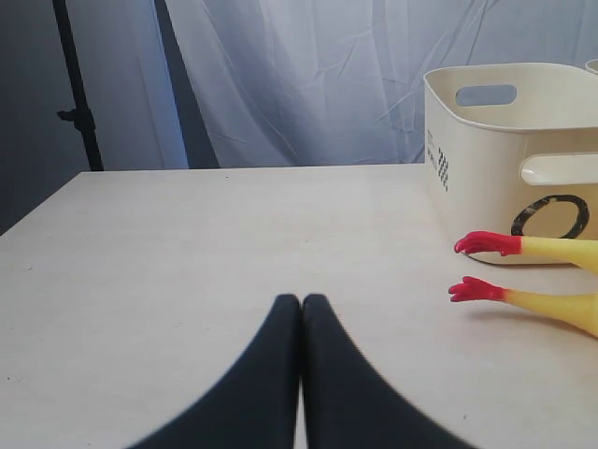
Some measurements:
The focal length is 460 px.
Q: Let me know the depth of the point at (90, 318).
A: 16.9 inches
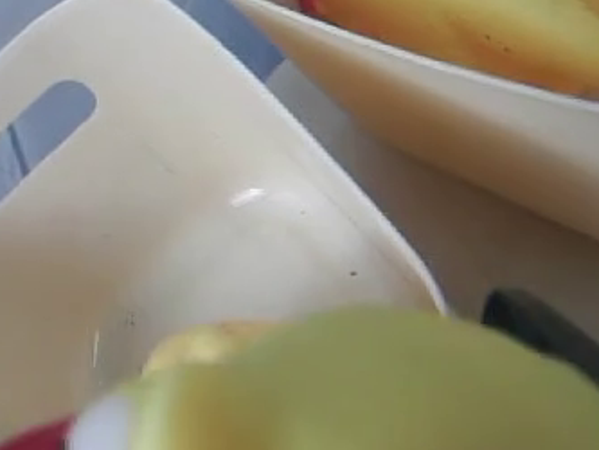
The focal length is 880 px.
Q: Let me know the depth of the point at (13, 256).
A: 15.1 inches
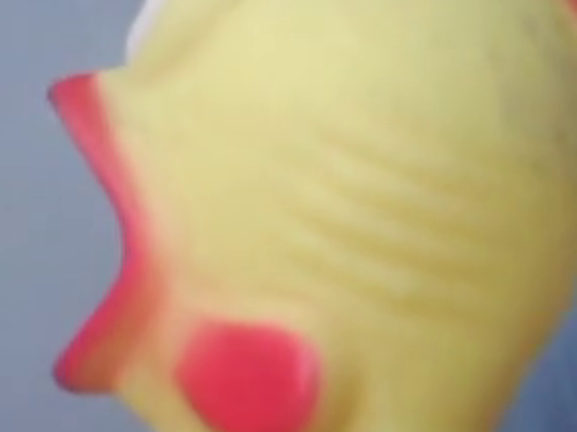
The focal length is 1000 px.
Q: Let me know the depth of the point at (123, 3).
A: 22.1 inches
